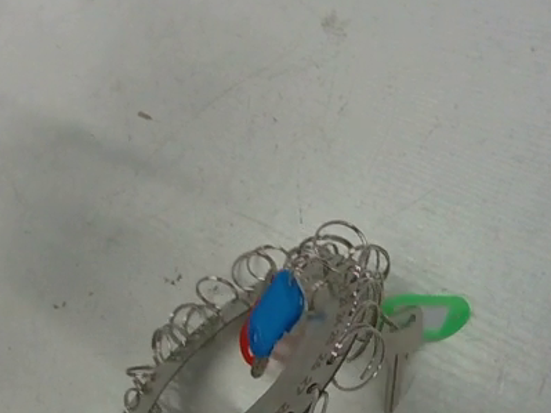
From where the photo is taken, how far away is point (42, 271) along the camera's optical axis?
0.324 m

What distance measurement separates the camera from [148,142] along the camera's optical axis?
31.9 centimetres

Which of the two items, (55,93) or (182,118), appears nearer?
(182,118)

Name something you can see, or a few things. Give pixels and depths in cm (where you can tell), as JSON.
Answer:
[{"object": "blue key", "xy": [276, 305]}, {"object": "green key", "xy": [427, 314], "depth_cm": 24.0}, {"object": "red key", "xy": [246, 346]}]

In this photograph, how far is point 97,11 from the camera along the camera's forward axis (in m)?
0.362

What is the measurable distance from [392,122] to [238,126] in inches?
3.26

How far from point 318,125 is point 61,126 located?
17.5 cm

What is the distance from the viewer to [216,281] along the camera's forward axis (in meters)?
0.281

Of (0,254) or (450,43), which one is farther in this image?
(0,254)

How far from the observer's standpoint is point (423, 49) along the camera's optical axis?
27.2 cm

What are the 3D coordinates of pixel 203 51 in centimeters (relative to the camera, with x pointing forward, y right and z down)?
(32.1, -4.3, -9.1)

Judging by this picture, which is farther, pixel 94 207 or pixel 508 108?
pixel 94 207

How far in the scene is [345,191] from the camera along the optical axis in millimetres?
268

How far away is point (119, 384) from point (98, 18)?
23.7 cm

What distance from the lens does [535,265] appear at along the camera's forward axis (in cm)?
23.1

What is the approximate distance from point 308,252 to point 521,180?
0.321 feet

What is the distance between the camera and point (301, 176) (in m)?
0.278

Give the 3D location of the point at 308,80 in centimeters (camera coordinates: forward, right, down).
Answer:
(29.1, 1.7, -6.6)
